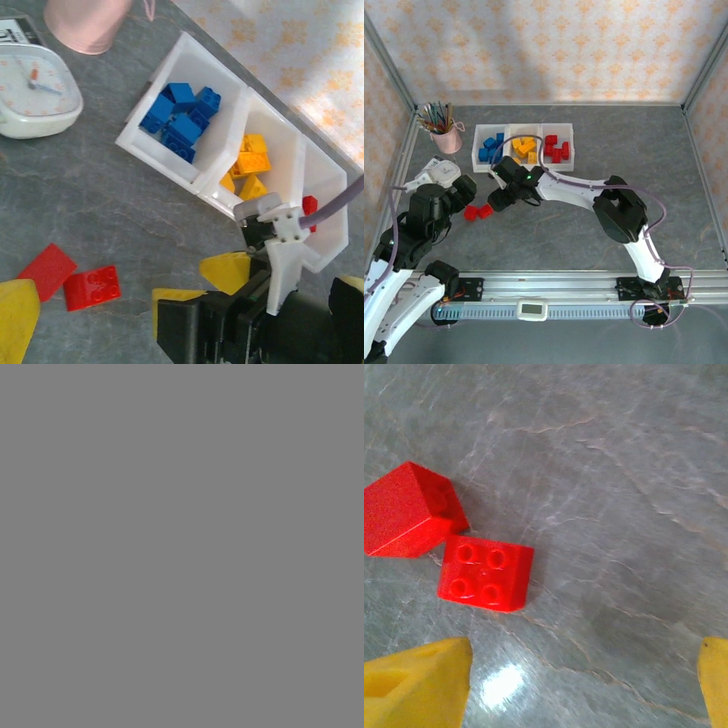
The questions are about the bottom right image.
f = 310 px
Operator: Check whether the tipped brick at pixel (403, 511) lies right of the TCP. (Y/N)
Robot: N.
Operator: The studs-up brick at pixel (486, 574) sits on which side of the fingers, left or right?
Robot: left
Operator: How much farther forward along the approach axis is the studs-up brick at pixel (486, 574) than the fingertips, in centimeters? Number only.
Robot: 5
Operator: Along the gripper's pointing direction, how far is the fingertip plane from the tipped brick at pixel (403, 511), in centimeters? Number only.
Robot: 6
